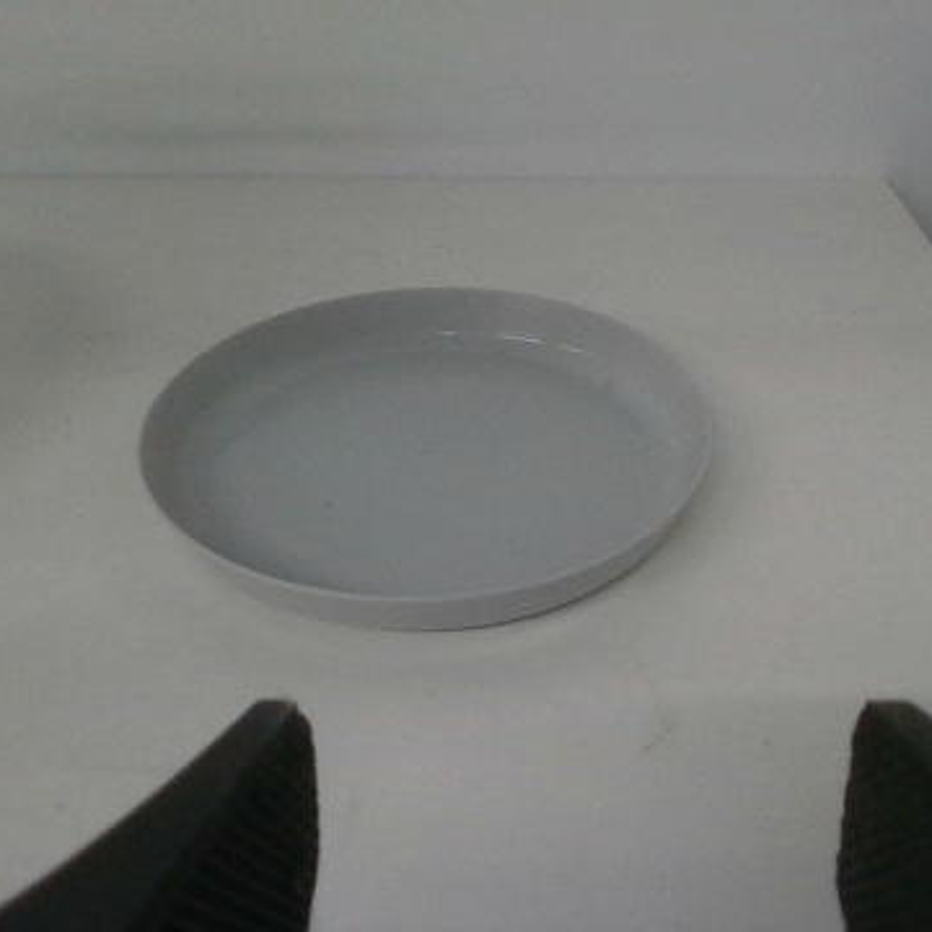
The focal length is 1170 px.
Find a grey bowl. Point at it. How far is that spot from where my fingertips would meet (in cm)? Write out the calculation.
Where the fingertips would meet: at (591, 775), depth ~ 11.9 cm
Grey bowl: at (431, 454), depth ~ 40.9 cm
Forward = object depth - fingertip depth = 40.9 - 11.9 = 29.0 cm
Right of the fingertips ~ -4.0 cm
Down from the fingertips ~ -3.5 cm
Distance = sqrt(forward**2 + right**2 + down**2) = sqrt(29.0**2 + (-4.0)**2 + (-3.5)**2) = 29.5 cm
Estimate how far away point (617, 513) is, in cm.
38.2
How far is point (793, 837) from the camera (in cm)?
28.2
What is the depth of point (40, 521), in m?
0.38
